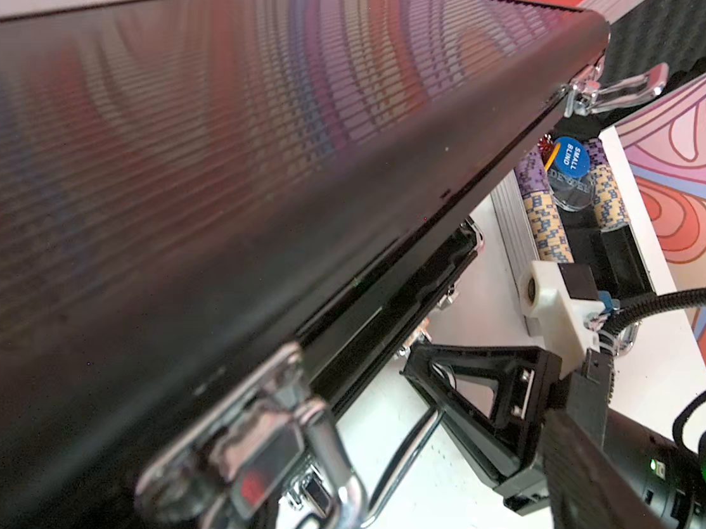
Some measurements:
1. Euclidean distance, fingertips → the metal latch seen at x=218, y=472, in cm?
4.5 centimeters, roughly.
